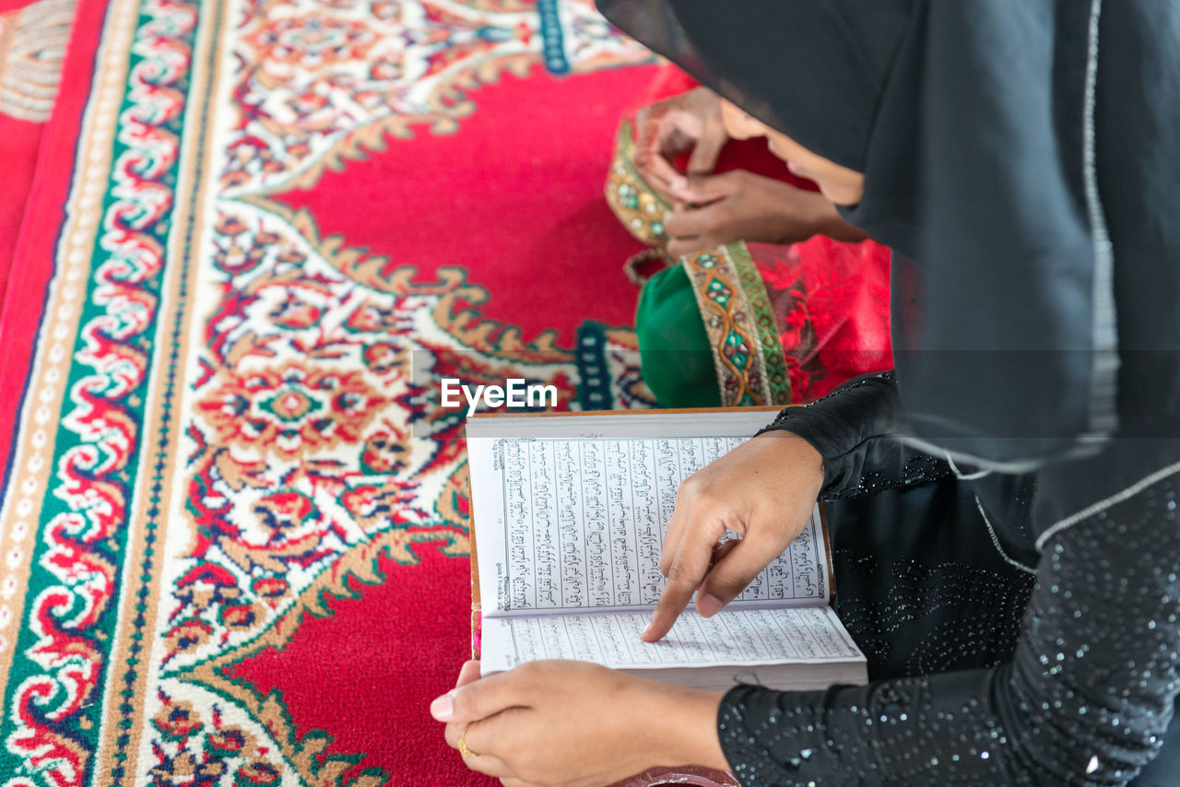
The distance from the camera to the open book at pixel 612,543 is 1027 mm.
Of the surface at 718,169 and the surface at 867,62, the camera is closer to the surface at 867,62.
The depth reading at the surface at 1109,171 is 772 mm.
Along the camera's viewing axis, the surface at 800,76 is 788 mm out.
